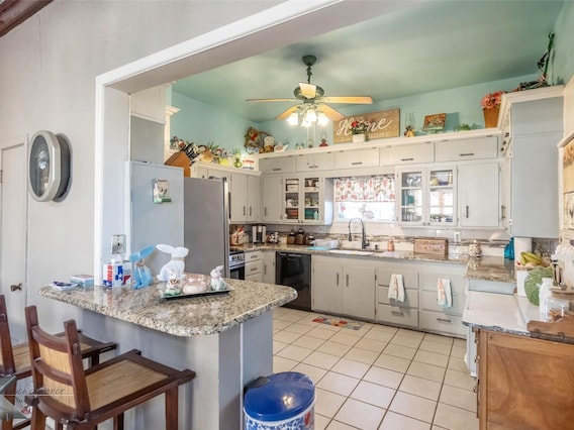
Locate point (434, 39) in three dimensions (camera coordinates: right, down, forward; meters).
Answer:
(1.36, -1.62, 2.96)

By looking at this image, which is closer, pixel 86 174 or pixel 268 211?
pixel 86 174

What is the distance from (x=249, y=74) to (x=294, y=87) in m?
0.68

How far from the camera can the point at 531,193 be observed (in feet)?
8.05

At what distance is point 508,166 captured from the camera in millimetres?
2925

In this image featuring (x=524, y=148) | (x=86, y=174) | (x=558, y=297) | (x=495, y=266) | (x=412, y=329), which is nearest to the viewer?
(x=558, y=297)

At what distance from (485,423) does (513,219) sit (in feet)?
5.03

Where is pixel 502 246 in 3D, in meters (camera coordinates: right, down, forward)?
(2.63, 0.39, 3.88)

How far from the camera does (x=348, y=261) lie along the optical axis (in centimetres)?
430

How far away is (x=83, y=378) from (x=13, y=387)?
3.04ft

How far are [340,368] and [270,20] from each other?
278 cm

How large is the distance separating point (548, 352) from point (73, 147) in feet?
9.69

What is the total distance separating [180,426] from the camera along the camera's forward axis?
147 cm

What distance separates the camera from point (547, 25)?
2713mm

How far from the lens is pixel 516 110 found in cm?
246

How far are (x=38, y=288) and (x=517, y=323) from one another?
3.11m

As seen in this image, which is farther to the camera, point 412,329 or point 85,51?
point 412,329

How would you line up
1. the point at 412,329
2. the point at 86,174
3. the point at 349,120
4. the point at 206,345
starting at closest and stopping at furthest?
the point at 206,345
the point at 86,174
the point at 412,329
the point at 349,120

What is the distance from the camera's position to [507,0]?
7.79ft

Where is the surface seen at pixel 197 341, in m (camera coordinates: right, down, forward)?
(-0.39, 0.55, 1.41)

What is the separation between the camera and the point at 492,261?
351 centimetres

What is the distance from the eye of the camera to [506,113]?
9.06ft
